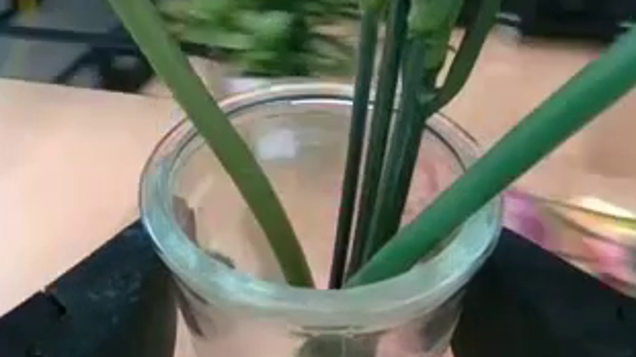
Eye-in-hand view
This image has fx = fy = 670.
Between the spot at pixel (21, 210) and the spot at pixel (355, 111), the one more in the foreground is the spot at pixel (355, 111).
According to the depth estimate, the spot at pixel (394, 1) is 0.085 m from the camera.
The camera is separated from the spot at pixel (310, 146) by 0.114 m.
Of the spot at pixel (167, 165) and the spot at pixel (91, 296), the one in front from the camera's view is the spot at pixel (91, 296).
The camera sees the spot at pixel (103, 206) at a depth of 0.273 m.
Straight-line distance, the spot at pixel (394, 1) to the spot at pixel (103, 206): 0.216 m.
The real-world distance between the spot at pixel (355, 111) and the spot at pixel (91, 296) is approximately 0.044 m.
